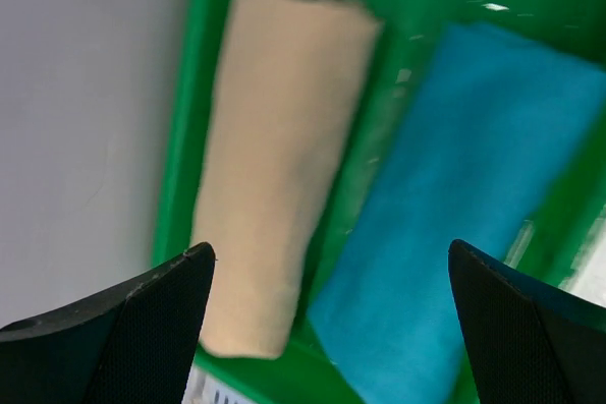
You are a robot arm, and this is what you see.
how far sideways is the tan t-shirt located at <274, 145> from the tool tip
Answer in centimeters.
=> Left 3.1cm.
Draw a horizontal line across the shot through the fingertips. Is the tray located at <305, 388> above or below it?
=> Below.
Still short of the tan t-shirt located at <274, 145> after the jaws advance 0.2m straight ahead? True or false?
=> False.
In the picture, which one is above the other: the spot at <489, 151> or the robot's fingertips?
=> The spot at <489, 151>.
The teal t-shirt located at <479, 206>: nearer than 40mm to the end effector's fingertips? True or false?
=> False.
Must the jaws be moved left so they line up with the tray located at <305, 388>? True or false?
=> True.
